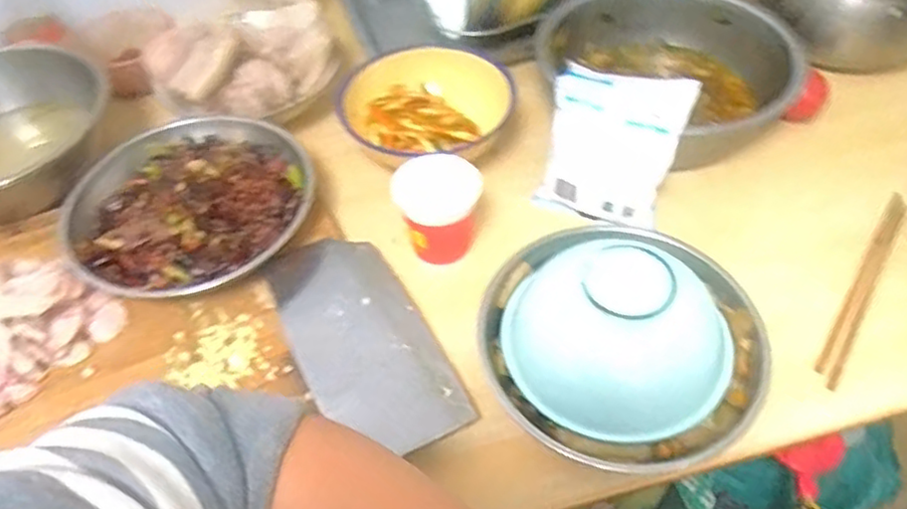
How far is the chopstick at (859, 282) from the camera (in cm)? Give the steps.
Endpoints: (902, 197), (818, 373)
Physical size ≈ 17.7 cm
Size in the image = √((902 − 818)² + (373 − 197)²) = 195 px
Focal length ≈ 680 px
Depth = focal length × physical size ÷ size in the image = 680 × 17.7 ÷ 195 = 61.7 cm
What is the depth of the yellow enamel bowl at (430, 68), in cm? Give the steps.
Endpoints: (336, 114), (516, 97)
Physical size ≈ 19.5 cm
Size in the image = √((516 − 336)² + (114 − 97)²) = 181 px
Depth = focal length × physical size ÷ size in the image = 680 × 19.5 ÷ 181 = 73.3 cm
